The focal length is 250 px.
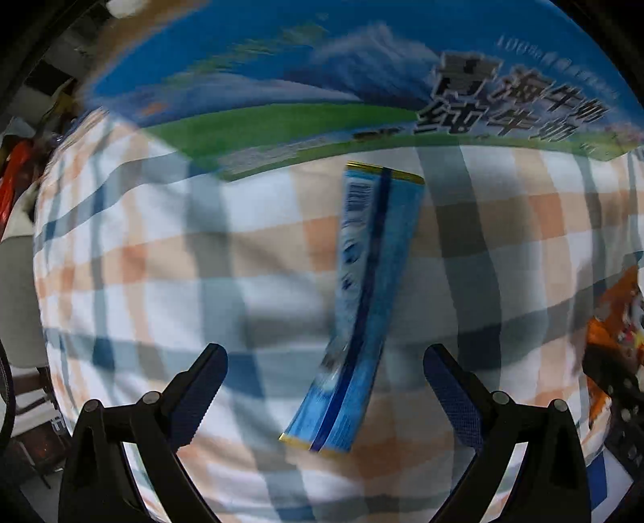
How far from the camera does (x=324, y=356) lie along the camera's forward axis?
0.467 feet

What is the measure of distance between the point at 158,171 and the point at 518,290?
28.7cm

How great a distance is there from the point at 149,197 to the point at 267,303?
13.4 cm

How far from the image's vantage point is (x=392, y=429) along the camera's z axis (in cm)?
14.3

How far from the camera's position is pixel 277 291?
147 millimetres

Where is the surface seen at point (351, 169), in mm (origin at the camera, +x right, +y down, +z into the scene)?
(16, -60, 133)

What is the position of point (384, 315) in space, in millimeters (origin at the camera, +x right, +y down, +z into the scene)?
(34, 24, 135)

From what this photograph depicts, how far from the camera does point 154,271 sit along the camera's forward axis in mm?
156

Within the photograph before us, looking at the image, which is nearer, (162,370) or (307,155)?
(307,155)

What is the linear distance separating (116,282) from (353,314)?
0.20 meters

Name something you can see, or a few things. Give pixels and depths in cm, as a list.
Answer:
- floppy blue packet (362, 305): 13.5 cm

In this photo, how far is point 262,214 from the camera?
0.15 m

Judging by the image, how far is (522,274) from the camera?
130 millimetres

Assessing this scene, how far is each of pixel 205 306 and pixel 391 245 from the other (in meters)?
0.12

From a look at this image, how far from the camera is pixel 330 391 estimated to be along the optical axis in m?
0.14

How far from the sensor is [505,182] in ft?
0.42

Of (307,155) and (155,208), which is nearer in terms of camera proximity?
(307,155)
